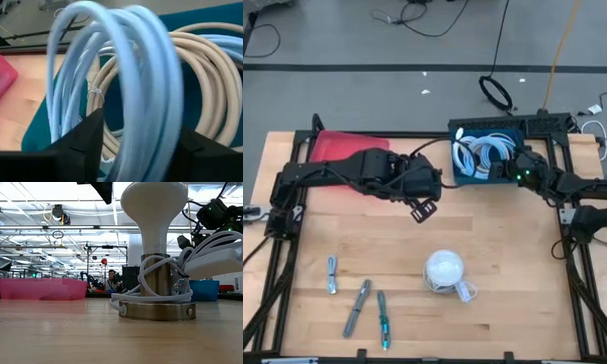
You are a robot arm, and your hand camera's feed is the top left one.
1. I need to point straight at the beige coil at <216, 66>. How much left/right, how much up/down? Give it in centimetres.
Right by 8.0cm, then up by 1.8cm.
2. What is the two-direction offset between the gripper axis and the bin at <238, 16>? Give it in centimetres.
Right by 11.5cm, then up by 5.6cm.
3. Give me the depth of the bin at <238, 16>. Give it in centimetres.
About 17.0cm.
